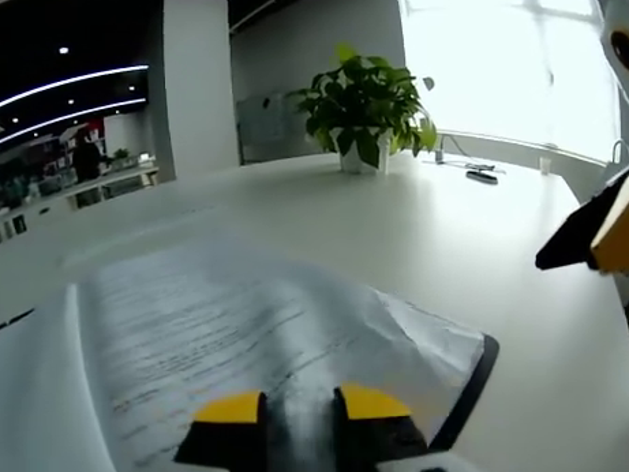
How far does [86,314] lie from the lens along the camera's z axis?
0.169 meters

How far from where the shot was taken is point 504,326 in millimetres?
159

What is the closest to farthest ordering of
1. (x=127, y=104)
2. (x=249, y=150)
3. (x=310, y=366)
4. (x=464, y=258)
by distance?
(x=310, y=366) → (x=464, y=258) → (x=249, y=150) → (x=127, y=104)

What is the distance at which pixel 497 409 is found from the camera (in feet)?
0.332

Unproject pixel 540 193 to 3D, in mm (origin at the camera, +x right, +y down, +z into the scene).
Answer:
(641, -139, 623)

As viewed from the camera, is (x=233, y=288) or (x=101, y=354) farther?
(x=233, y=288)

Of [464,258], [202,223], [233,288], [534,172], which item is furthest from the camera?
[534,172]

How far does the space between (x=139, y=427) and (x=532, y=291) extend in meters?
0.292

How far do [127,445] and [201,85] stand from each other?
302.8 cm

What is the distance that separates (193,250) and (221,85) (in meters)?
2.913

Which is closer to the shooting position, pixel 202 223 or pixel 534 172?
pixel 202 223

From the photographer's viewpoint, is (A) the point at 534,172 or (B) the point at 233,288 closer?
(B) the point at 233,288

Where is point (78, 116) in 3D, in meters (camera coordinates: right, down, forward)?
(-4.924, -2.730, 4.185)

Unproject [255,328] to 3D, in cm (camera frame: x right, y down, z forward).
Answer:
(-3.5, 5.4, 16.2)

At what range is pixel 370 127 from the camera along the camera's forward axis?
0.663 m

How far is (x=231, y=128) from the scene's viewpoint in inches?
111.04

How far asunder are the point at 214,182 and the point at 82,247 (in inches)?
18.66

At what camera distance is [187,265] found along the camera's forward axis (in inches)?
9.90

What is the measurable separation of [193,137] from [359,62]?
2295 mm

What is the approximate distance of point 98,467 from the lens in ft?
0.213

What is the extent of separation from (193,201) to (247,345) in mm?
496

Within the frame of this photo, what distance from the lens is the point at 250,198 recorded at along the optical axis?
539 millimetres

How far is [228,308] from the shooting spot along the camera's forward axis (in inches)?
7.18
